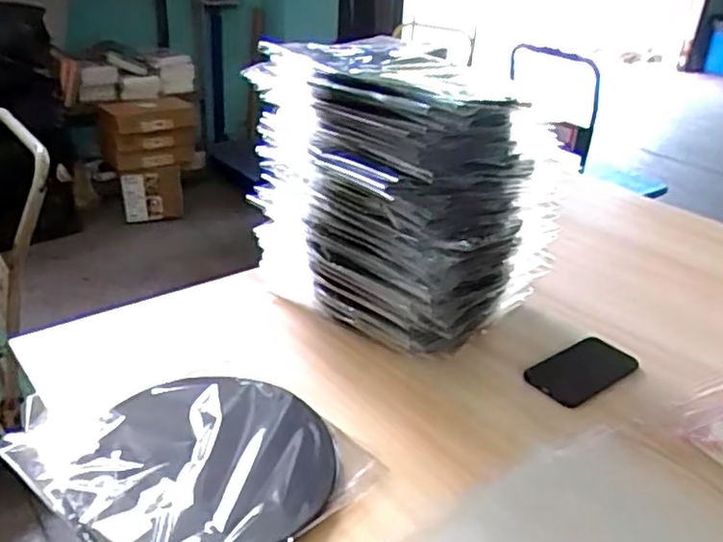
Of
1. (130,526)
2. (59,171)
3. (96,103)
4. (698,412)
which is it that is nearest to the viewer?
(130,526)

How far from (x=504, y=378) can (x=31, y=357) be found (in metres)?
0.582

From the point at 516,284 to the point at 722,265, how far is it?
0.439m

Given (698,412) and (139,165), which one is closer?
(698,412)

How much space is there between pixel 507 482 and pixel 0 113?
1485 millimetres

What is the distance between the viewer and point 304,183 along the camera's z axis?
2.696ft

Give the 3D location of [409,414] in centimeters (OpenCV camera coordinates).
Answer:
(5.3, 15.9, 71.5)

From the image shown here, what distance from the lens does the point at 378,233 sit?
0.731 m

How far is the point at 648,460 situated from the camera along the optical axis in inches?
26.30

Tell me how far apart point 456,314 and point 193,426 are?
1.030 ft

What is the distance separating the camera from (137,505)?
0.570 meters

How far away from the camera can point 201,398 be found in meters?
0.680

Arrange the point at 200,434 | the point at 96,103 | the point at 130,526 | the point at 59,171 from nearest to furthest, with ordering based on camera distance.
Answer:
1. the point at 130,526
2. the point at 200,434
3. the point at 59,171
4. the point at 96,103

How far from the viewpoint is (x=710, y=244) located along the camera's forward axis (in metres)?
1.115

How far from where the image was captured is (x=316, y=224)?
2.610ft

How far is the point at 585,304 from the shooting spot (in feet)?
2.984

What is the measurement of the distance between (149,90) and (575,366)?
2.437 meters

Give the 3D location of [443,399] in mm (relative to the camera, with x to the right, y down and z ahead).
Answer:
(93, 146, 733)

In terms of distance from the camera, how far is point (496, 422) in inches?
27.77

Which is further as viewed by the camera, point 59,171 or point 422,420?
point 59,171

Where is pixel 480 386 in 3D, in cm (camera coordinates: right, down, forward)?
(13.9, 13.6, 75.6)

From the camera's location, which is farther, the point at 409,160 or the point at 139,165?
the point at 139,165

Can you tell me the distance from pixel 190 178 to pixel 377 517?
2.466 metres
